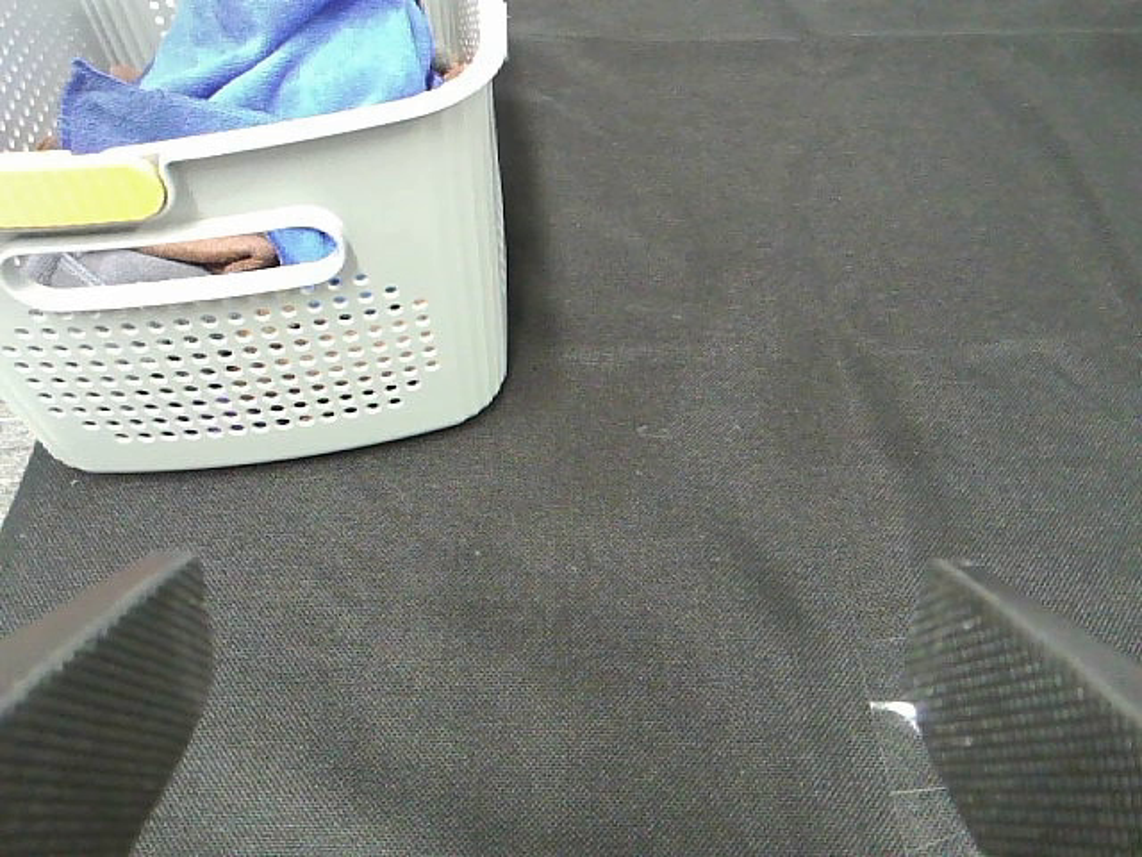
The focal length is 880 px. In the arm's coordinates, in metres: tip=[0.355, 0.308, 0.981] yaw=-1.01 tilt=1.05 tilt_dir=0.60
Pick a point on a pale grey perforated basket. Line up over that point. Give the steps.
Pale grey perforated basket: pixel (270, 357)
Going straight down, the gripper lands: below the image
Error right in the image: about -0.131 m
Error up in the image: about 0.196 m
Image right, in the arm's axes = (cos(yaw), sin(yaw)) = (cos(-1.01), sin(-1.01)) = (0.532, -0.847)
Image up, in the arm's axes = (-sin(yaw), cos(yaw)) = (0.847, 0.532)
Move = error right * image right + error up * image up = -0.131 * (0.532, -0.847) + 0.196 * (0.847, 0.532) = (0.096, 0.215) m
Target = tip + move = (0.355, 0.308) + (0.096, 0.215) = (0.451, 0.523) m
Distance to move = sqrt(0.096^2 + 0.215^2) = 0.235 m
Already lined up (within 0.02 m)? 0.235 >= 0.02, so no
